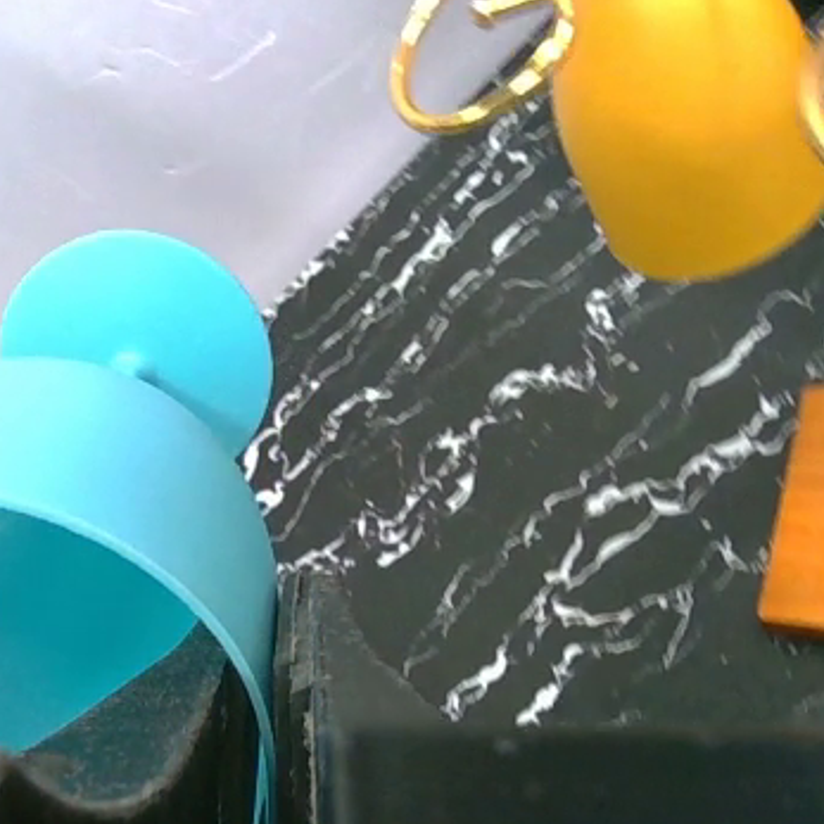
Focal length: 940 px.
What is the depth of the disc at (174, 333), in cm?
24.1
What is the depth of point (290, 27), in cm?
67.7
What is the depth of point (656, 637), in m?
0.449
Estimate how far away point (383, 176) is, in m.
0.751
